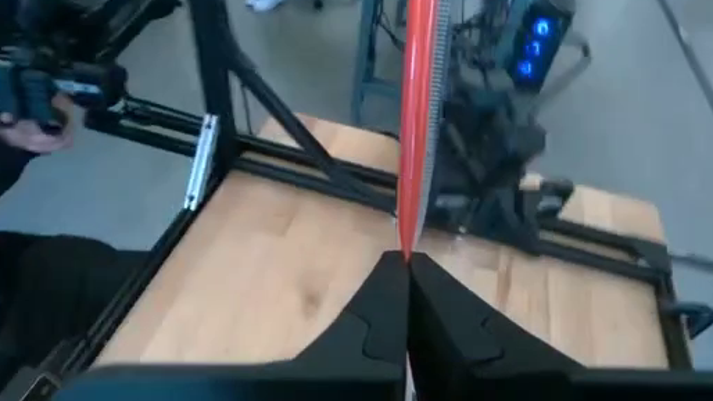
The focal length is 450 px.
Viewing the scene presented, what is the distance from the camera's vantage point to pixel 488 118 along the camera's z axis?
0.529m

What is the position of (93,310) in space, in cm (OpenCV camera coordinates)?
(-39.6, 16.5, 67.0)

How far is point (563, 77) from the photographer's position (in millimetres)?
2799

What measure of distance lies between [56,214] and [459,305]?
1.924 metres

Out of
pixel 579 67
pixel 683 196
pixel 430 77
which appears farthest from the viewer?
pixel 579 67

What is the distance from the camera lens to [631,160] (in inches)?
90.10

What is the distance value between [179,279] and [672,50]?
3764 mm

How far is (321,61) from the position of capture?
2509 millimetres

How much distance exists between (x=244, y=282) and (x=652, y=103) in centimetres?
289.9

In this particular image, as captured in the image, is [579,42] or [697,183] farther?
[579,42]

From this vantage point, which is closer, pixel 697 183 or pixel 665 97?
pixel 697 183

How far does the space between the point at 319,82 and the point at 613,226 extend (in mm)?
1800

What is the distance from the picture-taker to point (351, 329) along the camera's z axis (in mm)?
67

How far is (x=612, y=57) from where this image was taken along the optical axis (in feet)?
9.881

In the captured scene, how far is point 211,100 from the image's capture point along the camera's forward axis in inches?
27.95

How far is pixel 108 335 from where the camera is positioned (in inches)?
23.16

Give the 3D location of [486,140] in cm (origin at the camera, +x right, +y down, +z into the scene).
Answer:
(15.5, -7.1, 53.3)

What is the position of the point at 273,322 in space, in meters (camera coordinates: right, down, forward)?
(-0.116, 0.172, 0.628)

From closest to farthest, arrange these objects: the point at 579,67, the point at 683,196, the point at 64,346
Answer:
the point at 64,346 → the point at 683,196 → the point at 579,67

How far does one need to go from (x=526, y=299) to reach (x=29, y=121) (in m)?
0.778

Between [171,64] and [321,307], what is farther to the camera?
[171,64]

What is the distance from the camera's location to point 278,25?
109.01 inches

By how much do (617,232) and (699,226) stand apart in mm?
1623
